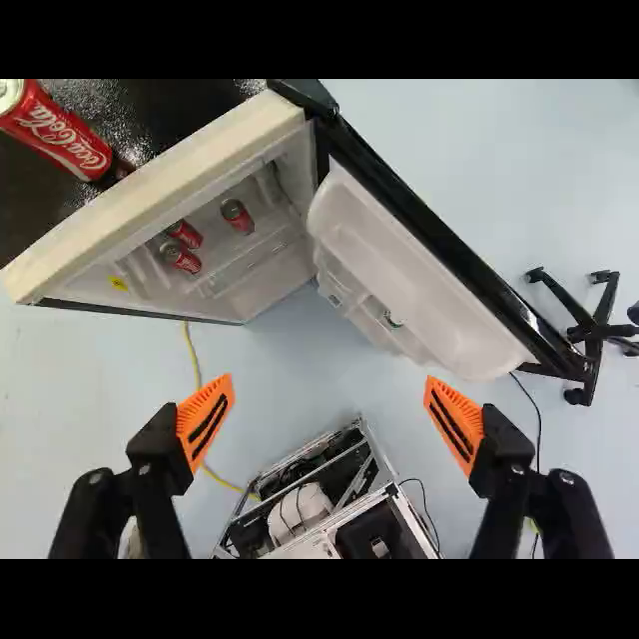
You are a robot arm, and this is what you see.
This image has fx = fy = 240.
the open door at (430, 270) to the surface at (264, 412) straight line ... 96.6 centimeters
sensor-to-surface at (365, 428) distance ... 88.8 centimeters
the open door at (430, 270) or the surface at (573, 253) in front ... the open door at (430, 270)
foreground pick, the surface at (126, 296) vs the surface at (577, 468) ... the surface at (126, 296)
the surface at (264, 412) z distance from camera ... 106.2 centimeters
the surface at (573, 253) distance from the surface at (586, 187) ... 36.5 centimeters
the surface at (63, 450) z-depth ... 103.1 centimeters
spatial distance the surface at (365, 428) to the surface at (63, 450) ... 135.1 centimeters
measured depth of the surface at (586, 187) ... 116.1 centimeters
